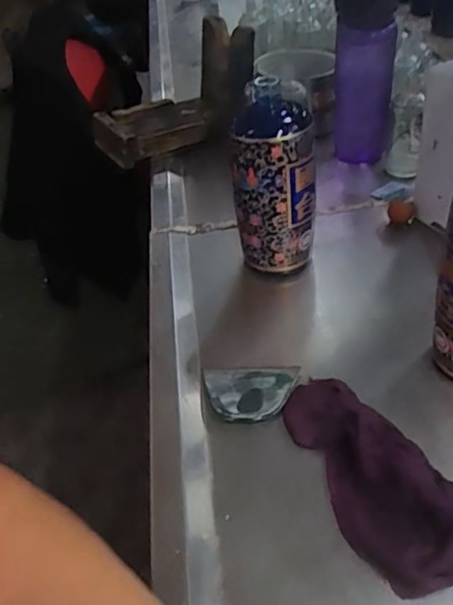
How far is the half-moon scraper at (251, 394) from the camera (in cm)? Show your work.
Edge pixels: (203, 380), (300, 377)
True size ~ 8.1 cm
Size in pixels = sqrt((300 - 203)**2 + (380 - 377)**2) = 97 px
Focal length ~ 570 px
Depth = focal length * true size / size in pixels = 570 * 8.1 / 97 = 47.6 cm
